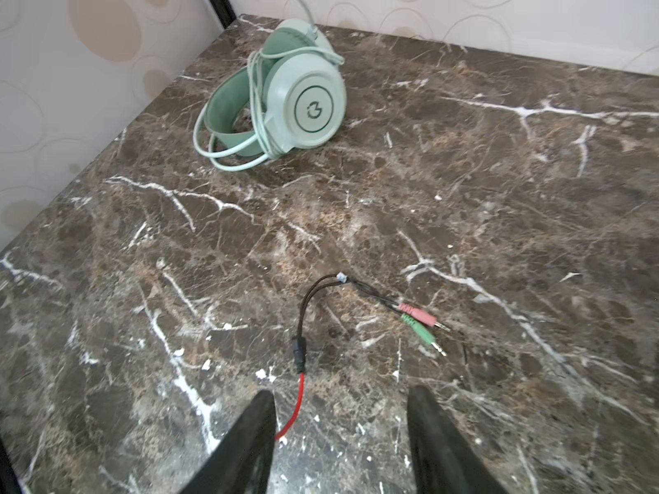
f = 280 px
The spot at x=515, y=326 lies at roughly 9.1 inches from the camera.
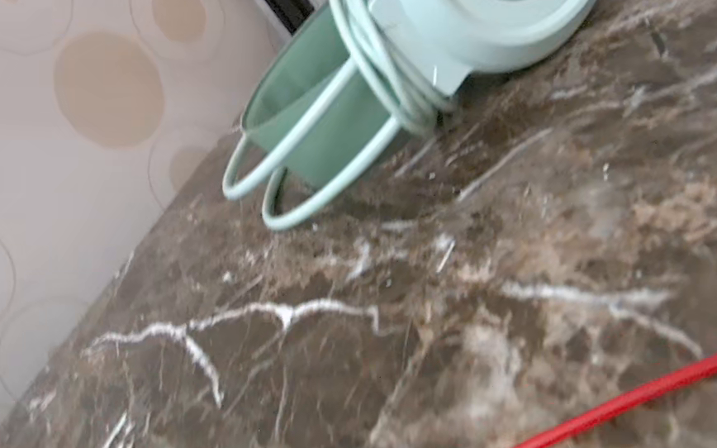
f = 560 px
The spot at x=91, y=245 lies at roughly 21.6 inches from the camera.
